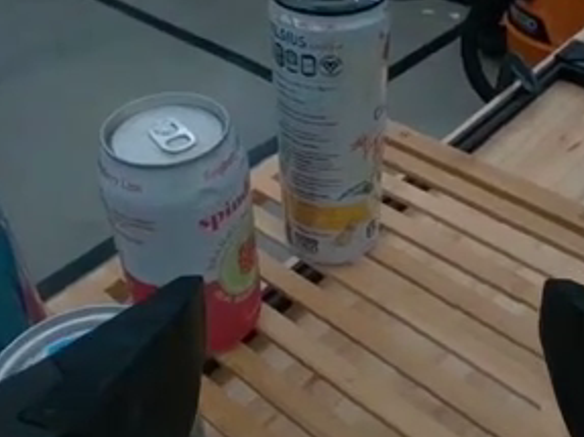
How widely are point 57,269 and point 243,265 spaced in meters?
1.656

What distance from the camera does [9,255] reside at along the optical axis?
0.227m

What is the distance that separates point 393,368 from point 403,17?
9.287 ft

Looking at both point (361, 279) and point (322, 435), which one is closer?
point (322, 435)

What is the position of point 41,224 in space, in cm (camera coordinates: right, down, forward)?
(-73.6, 1.7, 198.9)

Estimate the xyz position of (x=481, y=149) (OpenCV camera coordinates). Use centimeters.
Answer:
(21.8, -8.0, 74.6)

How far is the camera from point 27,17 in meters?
3.074

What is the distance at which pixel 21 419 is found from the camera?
0.062 metres

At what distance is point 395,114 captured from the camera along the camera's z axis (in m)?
2.351

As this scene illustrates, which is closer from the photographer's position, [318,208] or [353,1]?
[353,1]

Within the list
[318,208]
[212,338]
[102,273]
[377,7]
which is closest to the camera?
[377,7]

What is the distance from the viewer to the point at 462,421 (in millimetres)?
307

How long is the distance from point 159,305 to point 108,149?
0.633 feet

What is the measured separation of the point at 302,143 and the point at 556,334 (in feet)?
0.772

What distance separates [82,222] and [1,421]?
2017 millimetres

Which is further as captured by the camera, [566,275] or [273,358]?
[566,275]

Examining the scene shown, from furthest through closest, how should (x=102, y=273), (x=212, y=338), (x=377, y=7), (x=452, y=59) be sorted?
(x=452, y=59) → (x=102, y=273) → (x=212, y=338) → (x=377, y=7)

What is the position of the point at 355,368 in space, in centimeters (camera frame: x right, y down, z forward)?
(3.2, 7.5, 32.8)

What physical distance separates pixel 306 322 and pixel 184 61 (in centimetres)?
249.4

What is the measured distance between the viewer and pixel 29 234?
1951 mm

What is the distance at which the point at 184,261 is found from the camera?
0.288m

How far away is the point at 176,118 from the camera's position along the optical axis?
288 millimetres

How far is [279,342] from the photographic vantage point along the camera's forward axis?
1.122 ft
